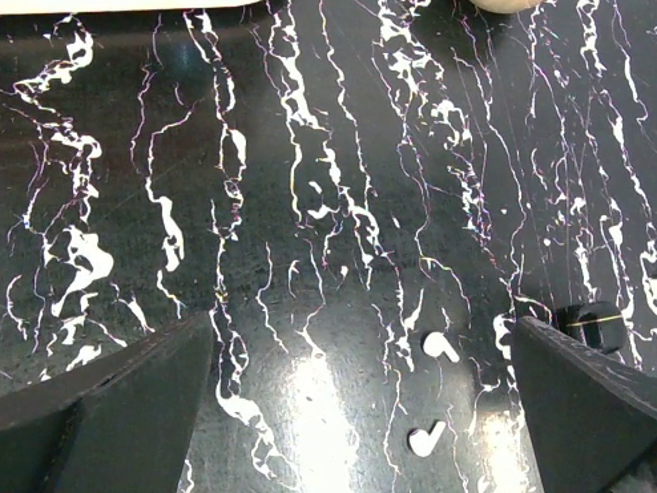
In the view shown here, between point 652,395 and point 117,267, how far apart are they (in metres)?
0.33

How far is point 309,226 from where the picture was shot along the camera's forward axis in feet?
1.29

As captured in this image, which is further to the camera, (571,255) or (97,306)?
(571,255)

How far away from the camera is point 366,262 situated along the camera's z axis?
0.40 meters

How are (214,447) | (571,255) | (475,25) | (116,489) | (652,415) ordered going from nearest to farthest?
(652,415) → (116,489) → (214,447) → (571,255) → (475,25)

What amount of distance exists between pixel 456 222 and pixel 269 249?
0.16 metres

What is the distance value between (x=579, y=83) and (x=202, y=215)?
15.05 inches

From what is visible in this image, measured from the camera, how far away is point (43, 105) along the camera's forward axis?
36.4cm

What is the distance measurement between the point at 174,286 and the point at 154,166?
8.6 centimetres

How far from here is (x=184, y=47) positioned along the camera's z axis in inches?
15.69

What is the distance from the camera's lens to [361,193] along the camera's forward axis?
1.341 feet

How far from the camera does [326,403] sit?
1.201ft

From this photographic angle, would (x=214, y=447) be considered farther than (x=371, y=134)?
No

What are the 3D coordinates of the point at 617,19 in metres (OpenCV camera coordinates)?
(0.307, -0.242, 0.529)

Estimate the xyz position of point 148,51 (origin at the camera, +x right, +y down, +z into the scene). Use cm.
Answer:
(-13.1, -14.3, 39.1)

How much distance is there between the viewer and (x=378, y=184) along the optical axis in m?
0.41

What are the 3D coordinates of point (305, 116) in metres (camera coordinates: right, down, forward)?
(-0.018, -0.102, 0.411)

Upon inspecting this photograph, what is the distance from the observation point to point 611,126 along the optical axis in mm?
493

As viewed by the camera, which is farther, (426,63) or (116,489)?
(426,63)

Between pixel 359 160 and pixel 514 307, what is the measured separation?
6.94 inches

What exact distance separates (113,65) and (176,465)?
0.34 meters

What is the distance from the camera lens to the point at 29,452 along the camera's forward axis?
0.07 meters

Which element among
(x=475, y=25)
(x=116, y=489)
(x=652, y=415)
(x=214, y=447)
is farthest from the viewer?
(x=475, y=25)
